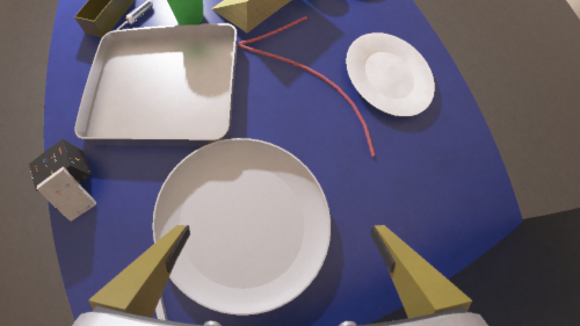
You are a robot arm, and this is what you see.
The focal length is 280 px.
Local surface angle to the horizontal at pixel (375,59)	2 deg
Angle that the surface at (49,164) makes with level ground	0 deg
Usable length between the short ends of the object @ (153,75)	258 mm
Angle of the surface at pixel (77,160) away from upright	0 deg
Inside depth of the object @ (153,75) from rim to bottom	30 mm
